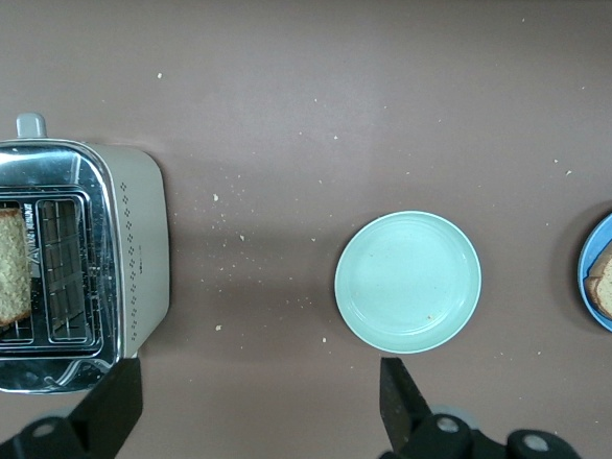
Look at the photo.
Toward the toaster, the blue plate at (407, 275) must move in the image in this vertical direction: up.
In distance from the camera, the blue plate at (407, 275) compared with the toaster is farther.
The toaster, compared to the blue plate at (407, 275), appears on the left side in the image.
